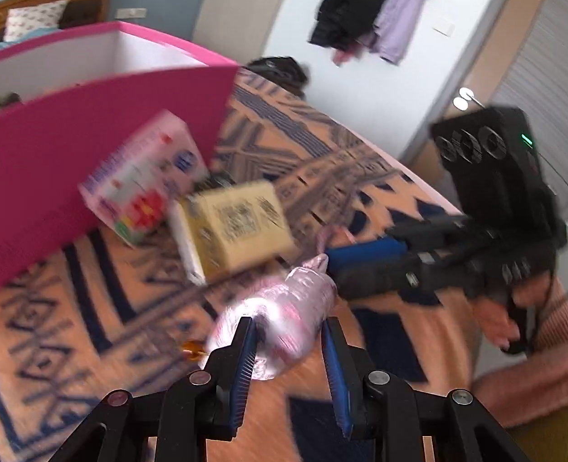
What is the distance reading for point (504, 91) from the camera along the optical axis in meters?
0.880

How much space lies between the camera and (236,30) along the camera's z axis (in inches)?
65.93

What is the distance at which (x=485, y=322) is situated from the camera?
17.2 centimetres

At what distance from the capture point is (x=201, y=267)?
0.155m

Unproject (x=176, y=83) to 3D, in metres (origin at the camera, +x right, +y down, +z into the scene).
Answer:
(-0.067, -0.093, 0.147)

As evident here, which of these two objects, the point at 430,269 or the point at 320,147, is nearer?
the point at 430,269

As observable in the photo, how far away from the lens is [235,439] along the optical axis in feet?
0.360

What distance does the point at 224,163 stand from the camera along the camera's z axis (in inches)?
10.59

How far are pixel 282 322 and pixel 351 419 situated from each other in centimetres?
5.5

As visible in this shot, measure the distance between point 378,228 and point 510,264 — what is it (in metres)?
0.172

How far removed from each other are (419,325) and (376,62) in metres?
1.492

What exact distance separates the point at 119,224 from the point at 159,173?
0.039 metres

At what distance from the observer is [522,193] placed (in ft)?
0.393

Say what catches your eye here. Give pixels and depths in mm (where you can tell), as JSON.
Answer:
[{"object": "pink-and-white tissue pack", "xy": [143, 179], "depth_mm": 145}, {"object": "orange-and-blue blanket", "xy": [61, 343], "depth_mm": 109}, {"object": "pink patterned pouch", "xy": [283, 320], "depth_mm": 111}, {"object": "yellow tissue pack", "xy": [239, 225], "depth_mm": 175}, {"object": "magenta box", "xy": [39, 171]}, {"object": "door", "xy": [561, 93]}]

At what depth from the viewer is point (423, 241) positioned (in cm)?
18.6

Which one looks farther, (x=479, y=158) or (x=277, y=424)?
(x=479, y=158)

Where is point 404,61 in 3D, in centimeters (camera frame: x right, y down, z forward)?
(60.7, -89.1, 115.0)

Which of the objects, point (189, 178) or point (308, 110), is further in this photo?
point (308, 110)
